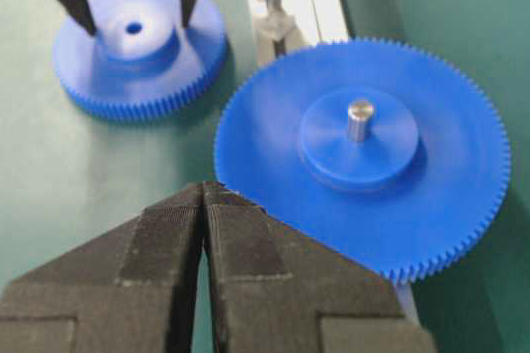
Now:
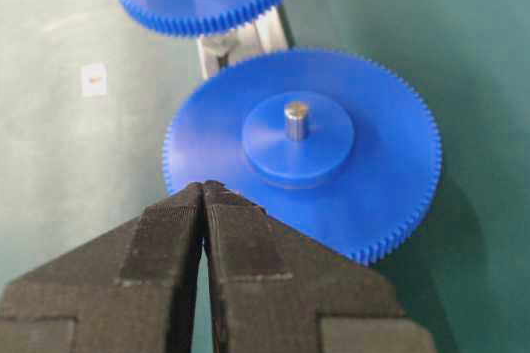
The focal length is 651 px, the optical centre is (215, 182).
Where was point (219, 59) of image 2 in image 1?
[275, 44]
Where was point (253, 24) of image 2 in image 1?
[312, 6]
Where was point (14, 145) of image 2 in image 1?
[58, 119]
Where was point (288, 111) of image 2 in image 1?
[351, 111]
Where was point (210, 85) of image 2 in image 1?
[268, 73]
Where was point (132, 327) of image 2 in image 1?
on the gripper
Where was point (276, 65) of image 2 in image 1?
[338, 57]
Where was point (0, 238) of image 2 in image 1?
[40, 216]
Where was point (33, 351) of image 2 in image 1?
on the gripper
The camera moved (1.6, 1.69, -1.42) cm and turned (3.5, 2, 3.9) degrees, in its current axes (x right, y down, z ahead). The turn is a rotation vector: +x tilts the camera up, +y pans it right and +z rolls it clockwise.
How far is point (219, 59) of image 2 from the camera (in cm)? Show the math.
In image 1: (275, 44)
Lens distortion: small
Corrected for the turn = (275, 44) rotated by (-3.5, -2, -3.9) degrees = (244, 82)
Disparity in x = 244 − 219 = 25 px
Pixels from centre = 244 − 215 = 29 px
Depth = (focal length × move right − pixels from centre × move ahead) / disparity = (651 × 1.6 − 29 × (-1.42)) / 25 = (1041.6 − (-41.18)) / 25 = 1082.78 / 25 = 43.3 cm
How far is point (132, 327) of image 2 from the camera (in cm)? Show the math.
In image 1: it moves with the camera, so can't triangulate
Depth ≈ 7.8 cm
